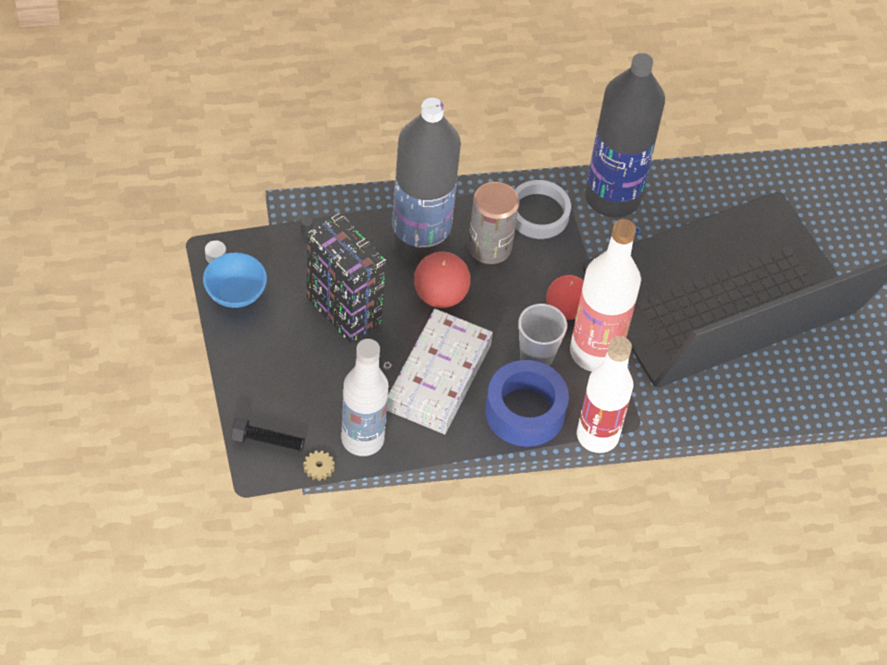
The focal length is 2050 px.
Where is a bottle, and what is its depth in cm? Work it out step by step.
Position in the image: (365, 402)
Edge pixels: (343, 396), (386, 398)
Apparent size = sqrt((386 - 343)**2 + (398 - 396)**2) = 43 px
True size ~ 5.8 cm
Distance = focal length * true size / apparent size = 2050 * 5.8 / 43 = 276.5 cm
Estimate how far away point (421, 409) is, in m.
2.86
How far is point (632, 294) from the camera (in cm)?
280.5
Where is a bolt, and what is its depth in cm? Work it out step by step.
Position in the image: (264, 435)
Edge pixels: (232, 427), (303, 445)
Apparent size = sqrt((303 - 232)**2 + (445 - 427)**2) = 73 px
True size ~ 10.2 cm
Distance = focal length * true size / apparent size = 2050 * 10.2 / 73 = 286.4 cm
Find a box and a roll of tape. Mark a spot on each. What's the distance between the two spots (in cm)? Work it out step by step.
Box: at (439, 371), depth ~ 289.5 cm
Roll of tape: at (537, 382), depth ~ 291.1 cm
Difference across the image ~ 14.0 cm
Depth difference = 291.1 - 289.5 = 1.6 cm
Distance = sqrt(difference across the image**2 + depth difference**2) = sqrt(14.0**2 + 1.6**2) = 14.1 cm
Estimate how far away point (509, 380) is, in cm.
289.3
